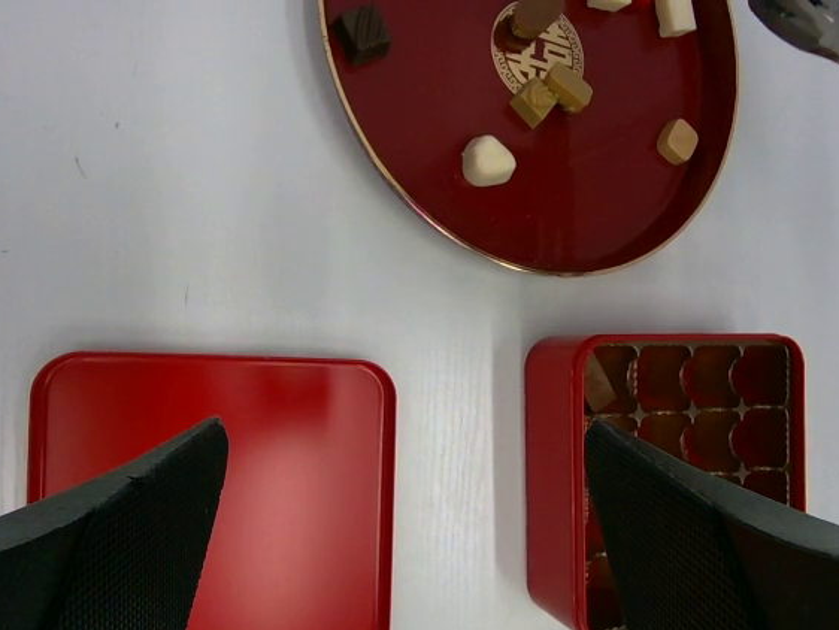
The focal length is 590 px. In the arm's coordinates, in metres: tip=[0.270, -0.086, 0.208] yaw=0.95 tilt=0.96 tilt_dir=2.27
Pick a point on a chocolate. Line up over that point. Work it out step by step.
Chocolate: pixel (362, 30)
Going straight down, the gripper lands at: (292, 406)
Error right in the picture ≈ 0.033 m
Error up in the picture ≈ 0.210 m
Picture right, in the arm's axes = (cos(yaw), sin(yaw)) = (cos(0.95), sin(0.95)) = (0.582, 0.813)
Picture up, in the arm's axes = (-sin(yaw), cos(yaw)) = (-0.813, 0.582)
Move = error right * picture right + error up * picture up = 0.033 * (0.582, 0.813) + 0.210 * (-0.813, 0.582) = (-0.152, 0.149) m
Target = tip + move = (0.270, -0.086) + (-0.152, 0.149) = (0.118, 0.063) m
Length of the move = sqrt((-0.152)^2 + 0.149^2) = 0.213 m
Lined up before moving (within 0.02 m)? 0.213 >= 0.02, so no
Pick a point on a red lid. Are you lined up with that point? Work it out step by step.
Red lid: pixel (291, 603)
Going straight down, the gripper lands at: (292, 406)
Error right in the picture ≈ 0.001 m
Error up in the picture ≈ -0.111 m
Picture right, in the arm's axes = (cos(yaw), sin(yaw)) = (cos(0.95), sin(0.95)) = (0.582, 0.813)
Picture up, in the arm's axes = (-sin(yaw), cos(yaw)) = (-0.813, 0.582)
Move = error right * picture right + error up * picture up = 0.001 * (0.582, 0.813) + (-0.111) * (-0.813, 0.582) = (0.091, -0.064) m
Target = tip + move = (0.270, -0.086) + (0.091, -0.064) = (0.361, -0.150) m
Length of the move = sqrt(0.091^2 + (-0.064)^2) = 0.111 m
Lined up (within 0.02 m)? 0.111 >= 0.02, so no
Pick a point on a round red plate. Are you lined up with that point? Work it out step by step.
Round red plate: pixel (590, 202)
Going straight down, the gripper lands at: (292, 406)
Error right in the picture ≈ 0.197 m
Error up in the picture ≈ 0.136 m
Picture right, in the arm's axes = (cos(yaw), sin(yaw)) = (cos(0.95), sin(0.95)) = (0.582, 0.813)
Picture up, in the arm's axes = (-sin(yaw), cos(yaw)) = (-0.813, 0.582)
Move = error right * picture right + error up * picture up = 0.197 * (0.582, 0.813) + 0.136 * (-0.813, 0.582) = (0.004, 0.239) m
Target = tip + move = (0.270, -0.086) + (0.004, 0.239) = (0.274, 0.153) m
Length of the move = sqrt(0.004^2 + 0.239^2) = 0.239 m
Lined up (within 0.02 m)? 0.239 >= 0.02, so no
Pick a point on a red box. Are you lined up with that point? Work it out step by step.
Red box: pixel (712, 399)
Going straight down, the gripper lands at: (292, 406)
Error right in the picture ≈ 0.266 m
Error up in the picture ≈ 0.002 m
Picture right, in the arm's axes = (cos(yaw), sin(yaw)) = (cos(0.95), sin(0.95)) = (0.582, 0.813)
Picture up, in the arm's axes = (-sin(yaw), cos(yaw)) = (-0.813, 0.582)
Move = error right * picture right + error up * picture up = 0.266 * (0.582, 0.813) + 0.002 * (-0.813, 0.582) = (0.153, 0.217) m
Target = tip + move = (0.270, -0.086) + (0.153, 0.217) = (0.423, 0.131) m
Length of the move = sqrt(0.153^2 + 0.217^2) = 0.266 m
Lined up (within 0.02 m)? 0.266 >= 0.02, so no
